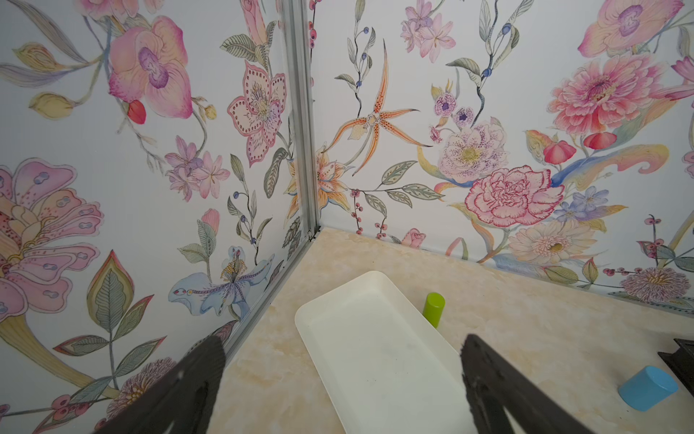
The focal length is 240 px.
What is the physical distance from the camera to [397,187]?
1.854ft

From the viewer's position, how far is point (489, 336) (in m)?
0.419

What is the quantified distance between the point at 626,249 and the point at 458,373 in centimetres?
41.1

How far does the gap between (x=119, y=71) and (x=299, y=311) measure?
364mm

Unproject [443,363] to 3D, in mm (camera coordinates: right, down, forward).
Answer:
(155, 220, 377)

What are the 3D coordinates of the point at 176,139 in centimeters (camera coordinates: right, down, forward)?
(-20.8, -8.4, 30.2)

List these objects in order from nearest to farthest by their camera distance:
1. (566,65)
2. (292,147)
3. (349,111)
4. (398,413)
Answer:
1. (398,413)
2. (566,65)
3. (349,111)
4. (292,147)

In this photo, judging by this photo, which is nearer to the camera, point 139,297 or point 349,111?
point 139,297

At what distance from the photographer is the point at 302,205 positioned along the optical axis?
0.641 m

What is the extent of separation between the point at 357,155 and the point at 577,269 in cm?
52.0

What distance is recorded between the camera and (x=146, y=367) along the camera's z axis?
319mm

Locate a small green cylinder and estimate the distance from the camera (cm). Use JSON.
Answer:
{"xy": [433, 309], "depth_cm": 40.2}

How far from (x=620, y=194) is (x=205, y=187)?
68.8 cm

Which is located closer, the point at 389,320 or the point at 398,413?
the point at 398,413

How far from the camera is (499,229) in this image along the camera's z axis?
20.80 inches

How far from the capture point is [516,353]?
1.298 ft

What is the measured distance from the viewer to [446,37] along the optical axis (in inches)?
15.94

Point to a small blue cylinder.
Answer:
(648, 386)

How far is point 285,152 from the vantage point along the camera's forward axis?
0.532 meters
